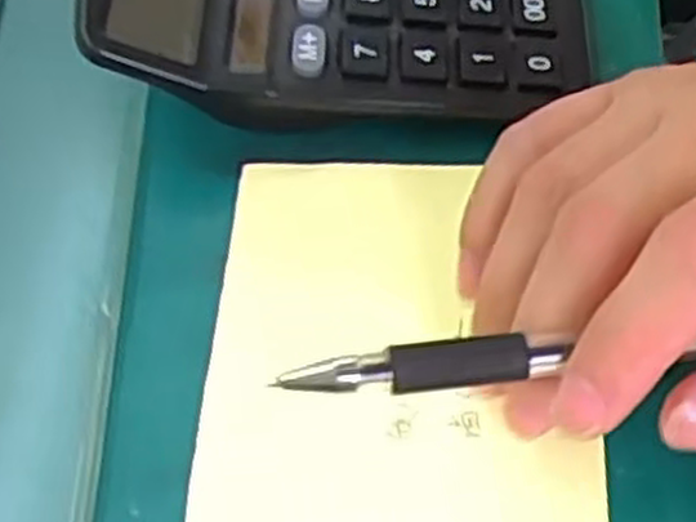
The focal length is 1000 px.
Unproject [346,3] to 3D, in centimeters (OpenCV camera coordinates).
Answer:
(0.0, -7.7, 29.8)

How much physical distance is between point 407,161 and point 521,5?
0.060m

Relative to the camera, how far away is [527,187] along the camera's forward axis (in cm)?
23.1

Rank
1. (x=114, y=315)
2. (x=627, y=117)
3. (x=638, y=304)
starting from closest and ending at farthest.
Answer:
1. (x=638, y=304)
2. (x=627, y=117)
3. (x=114, y=315)

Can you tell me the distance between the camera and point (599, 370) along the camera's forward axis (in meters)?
0.199

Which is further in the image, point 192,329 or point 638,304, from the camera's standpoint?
point 192,329

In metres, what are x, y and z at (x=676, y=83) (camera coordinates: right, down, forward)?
(0.080, -0.043, 0.236)

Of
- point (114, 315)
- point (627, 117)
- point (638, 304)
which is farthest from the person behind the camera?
point (114, 315)

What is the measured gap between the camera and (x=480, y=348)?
0.213m

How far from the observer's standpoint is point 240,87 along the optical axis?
283 millimetres

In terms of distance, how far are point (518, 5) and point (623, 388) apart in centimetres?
14.6

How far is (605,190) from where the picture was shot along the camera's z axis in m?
0.216

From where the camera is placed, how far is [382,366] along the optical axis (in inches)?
8.24

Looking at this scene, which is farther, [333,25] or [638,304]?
[333,25]

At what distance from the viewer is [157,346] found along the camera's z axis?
0.905ft

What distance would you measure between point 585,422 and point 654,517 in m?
0.046

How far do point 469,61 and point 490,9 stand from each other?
0.020 metres

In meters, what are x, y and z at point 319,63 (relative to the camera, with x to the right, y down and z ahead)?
(-0.008, -0.056, 0.286)

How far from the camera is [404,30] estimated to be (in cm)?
29.4

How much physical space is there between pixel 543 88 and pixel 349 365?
4.74 inches

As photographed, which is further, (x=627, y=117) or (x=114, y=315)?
(x=114, y=315)

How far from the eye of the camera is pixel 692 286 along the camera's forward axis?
190 mm

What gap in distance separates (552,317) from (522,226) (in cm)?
2.4
